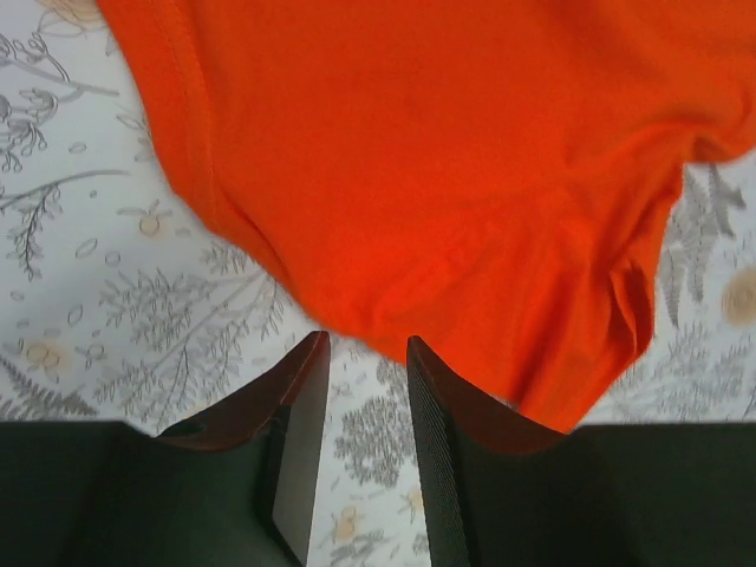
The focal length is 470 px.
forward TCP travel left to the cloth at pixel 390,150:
111 millimetres
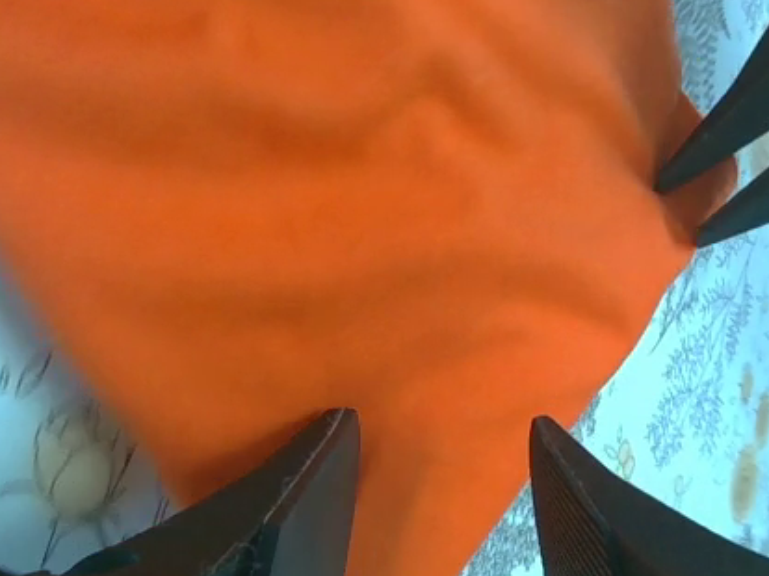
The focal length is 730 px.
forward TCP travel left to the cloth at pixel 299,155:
41 millimetres
